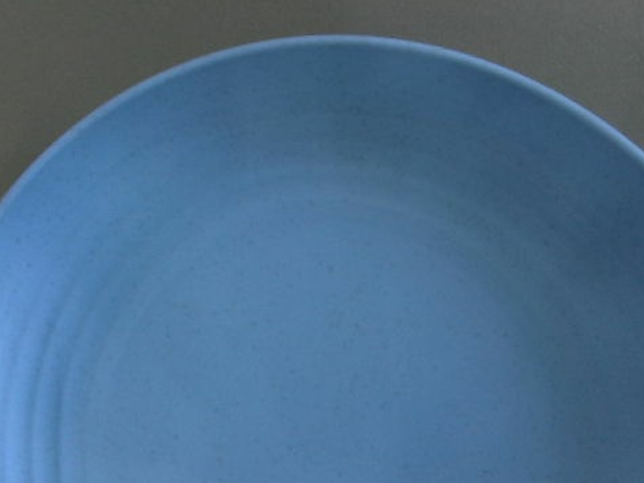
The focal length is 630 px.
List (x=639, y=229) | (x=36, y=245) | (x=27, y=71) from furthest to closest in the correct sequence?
(x=27, y=71)
(x=36, y=245)
(x=639, y=229)

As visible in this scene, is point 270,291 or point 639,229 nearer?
point 639,229

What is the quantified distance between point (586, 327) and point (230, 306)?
0.10m

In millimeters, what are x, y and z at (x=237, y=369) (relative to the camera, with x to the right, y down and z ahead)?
(-25, 38, 185)

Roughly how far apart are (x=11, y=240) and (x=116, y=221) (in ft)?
0.10

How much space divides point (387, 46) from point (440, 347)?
8.2cm

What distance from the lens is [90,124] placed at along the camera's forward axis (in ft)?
0.55

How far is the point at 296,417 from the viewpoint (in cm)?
18.2

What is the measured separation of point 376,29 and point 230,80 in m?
0.05

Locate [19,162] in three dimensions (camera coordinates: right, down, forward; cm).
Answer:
(-10.0, -2.6, 20.3)

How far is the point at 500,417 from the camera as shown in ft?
0.57

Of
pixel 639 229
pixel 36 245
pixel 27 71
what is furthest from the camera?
pixel 27 71

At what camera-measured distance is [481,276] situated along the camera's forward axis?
0.18 meters

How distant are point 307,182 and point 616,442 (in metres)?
0.11

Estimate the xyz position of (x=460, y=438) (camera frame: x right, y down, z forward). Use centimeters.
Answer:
(3.8, 5.4, 17.6)

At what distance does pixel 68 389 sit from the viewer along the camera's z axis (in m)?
0.19

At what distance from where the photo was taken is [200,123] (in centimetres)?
17.4

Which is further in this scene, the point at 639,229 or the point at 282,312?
the point at 282,312

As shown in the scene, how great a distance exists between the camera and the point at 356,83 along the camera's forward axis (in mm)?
168

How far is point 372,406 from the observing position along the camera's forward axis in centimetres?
18.0

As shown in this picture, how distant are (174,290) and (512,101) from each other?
0.11m

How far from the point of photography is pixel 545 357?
17.3 centimetres
